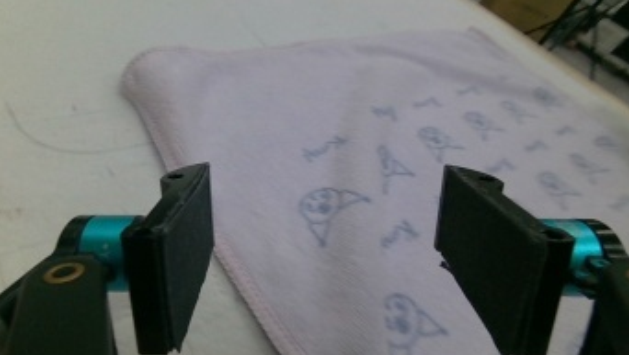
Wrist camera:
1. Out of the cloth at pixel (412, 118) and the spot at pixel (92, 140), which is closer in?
spot at pixel (92, 140)
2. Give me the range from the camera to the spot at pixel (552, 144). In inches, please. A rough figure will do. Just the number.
12
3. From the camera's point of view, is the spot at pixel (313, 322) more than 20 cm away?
no
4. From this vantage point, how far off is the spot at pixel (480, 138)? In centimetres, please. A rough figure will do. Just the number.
27
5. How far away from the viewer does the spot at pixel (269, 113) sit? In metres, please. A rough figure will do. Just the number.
0.21
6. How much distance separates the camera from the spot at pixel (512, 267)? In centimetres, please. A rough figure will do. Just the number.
8
